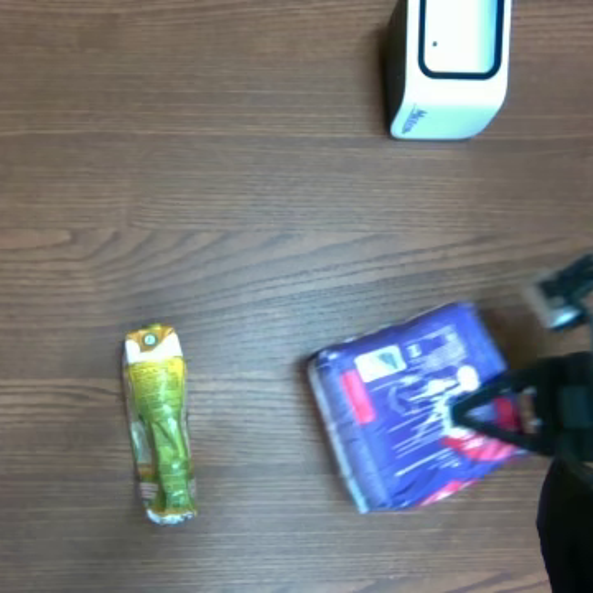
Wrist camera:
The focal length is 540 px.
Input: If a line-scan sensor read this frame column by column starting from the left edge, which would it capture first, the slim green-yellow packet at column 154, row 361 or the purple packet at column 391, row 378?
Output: The slim green-yellow packet.
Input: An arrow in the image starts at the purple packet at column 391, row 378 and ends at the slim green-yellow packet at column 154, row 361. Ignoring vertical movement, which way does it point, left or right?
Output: Left.
